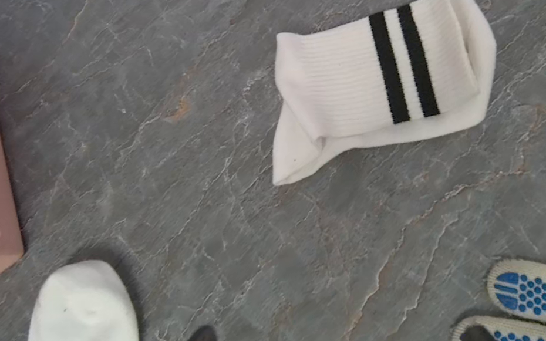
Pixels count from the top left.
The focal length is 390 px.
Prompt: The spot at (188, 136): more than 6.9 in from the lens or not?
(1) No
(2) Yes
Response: (2)

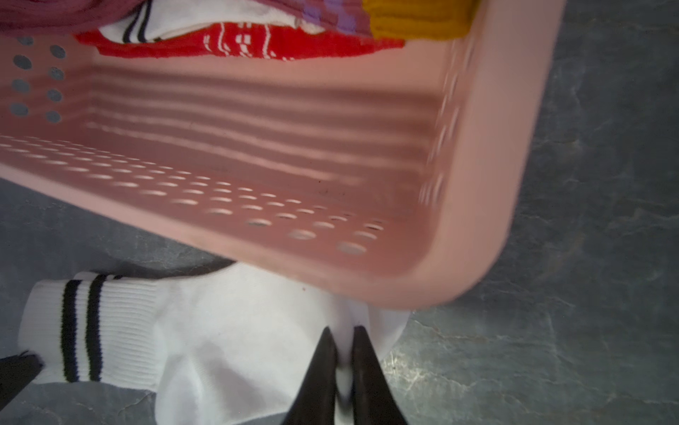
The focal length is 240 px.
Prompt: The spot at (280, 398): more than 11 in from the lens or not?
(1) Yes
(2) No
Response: (2)

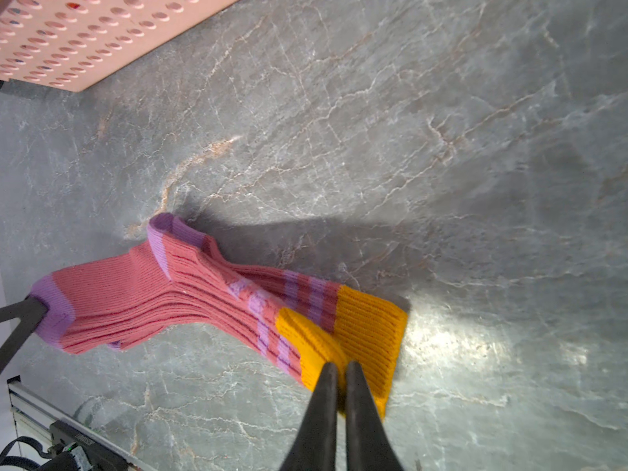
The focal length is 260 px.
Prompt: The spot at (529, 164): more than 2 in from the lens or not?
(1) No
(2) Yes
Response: (2)

